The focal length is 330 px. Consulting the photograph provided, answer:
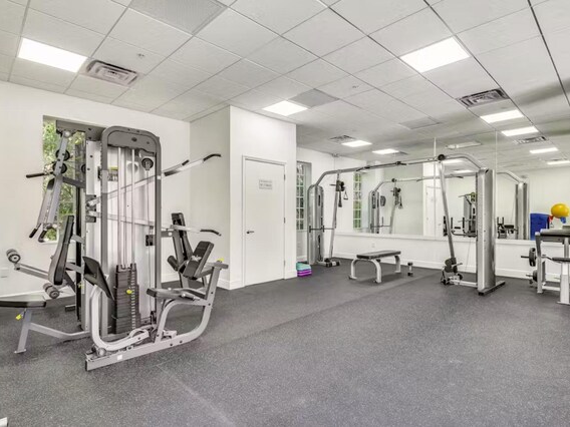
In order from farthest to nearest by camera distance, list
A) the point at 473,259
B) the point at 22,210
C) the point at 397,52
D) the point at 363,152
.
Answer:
the point at 363,152
the point at 473,259
the point at 22,210
the point at 397,52

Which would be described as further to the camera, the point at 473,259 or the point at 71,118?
the point at 473,259

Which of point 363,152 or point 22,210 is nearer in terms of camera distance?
point 22,210

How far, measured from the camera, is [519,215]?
22.6 ft

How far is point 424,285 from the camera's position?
549cm

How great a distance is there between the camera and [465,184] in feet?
33.3

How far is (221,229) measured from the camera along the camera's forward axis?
5.36 metres

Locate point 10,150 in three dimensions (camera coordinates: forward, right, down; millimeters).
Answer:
(4378, -3576, -818)

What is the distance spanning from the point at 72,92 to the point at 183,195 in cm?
220

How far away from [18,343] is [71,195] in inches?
107

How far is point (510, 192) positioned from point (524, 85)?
345 centimetres

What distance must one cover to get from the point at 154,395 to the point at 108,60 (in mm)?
3491

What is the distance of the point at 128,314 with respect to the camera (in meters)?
3.02

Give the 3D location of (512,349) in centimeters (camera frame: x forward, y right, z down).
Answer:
(289, 198, 119)

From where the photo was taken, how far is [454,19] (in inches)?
116

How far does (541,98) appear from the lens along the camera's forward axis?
4.76 m

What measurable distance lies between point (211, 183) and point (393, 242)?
4580 millimetres

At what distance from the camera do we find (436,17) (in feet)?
9.58

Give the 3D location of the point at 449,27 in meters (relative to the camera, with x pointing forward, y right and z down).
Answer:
(3.08, 1.52, -1.73)

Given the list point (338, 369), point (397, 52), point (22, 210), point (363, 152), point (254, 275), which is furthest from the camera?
point (363, 152)

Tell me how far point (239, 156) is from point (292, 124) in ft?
4.71

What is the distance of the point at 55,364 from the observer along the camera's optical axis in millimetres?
2630

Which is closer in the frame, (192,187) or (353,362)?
(353,362)
